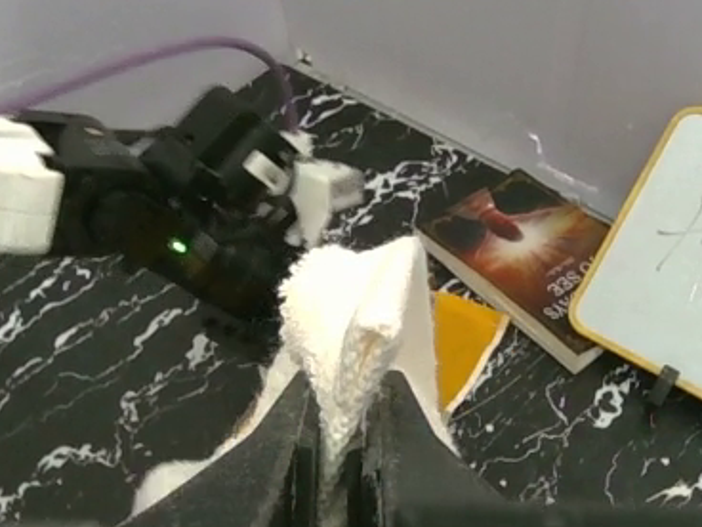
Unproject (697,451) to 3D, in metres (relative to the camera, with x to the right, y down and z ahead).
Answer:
(0.268, 0.145, 0.620)

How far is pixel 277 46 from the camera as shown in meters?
1.033

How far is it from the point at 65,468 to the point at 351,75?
54.4 centimetres

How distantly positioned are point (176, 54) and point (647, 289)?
57.2 cm

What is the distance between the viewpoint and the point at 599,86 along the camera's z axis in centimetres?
74.6

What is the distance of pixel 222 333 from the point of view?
60.5 cm

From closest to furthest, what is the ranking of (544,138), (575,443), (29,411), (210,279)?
(210,279), (575,443), (29,411), (544,138)

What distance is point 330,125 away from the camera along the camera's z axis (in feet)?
3.061

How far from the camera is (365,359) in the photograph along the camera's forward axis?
0.127m

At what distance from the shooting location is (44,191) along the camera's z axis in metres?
0.422

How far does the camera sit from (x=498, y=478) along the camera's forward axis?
0.622 metres

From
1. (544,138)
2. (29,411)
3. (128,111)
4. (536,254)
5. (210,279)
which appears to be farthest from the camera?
(128,111)

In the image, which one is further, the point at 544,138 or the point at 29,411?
the point at 544,138

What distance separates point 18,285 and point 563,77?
555 millimetres

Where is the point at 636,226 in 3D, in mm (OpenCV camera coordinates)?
(236, -30, 673)

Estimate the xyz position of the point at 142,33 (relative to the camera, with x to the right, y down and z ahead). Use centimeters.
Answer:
(-21.8, -24.1, 88.9)

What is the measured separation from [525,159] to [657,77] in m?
0.177

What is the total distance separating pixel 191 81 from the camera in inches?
38.01

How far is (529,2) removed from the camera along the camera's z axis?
2.464 feet

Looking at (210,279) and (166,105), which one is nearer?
(210,279)

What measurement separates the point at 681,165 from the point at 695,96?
6.3 centimetres

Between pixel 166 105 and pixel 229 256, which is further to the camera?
pixel 166 105

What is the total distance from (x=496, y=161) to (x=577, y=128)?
0.099 m
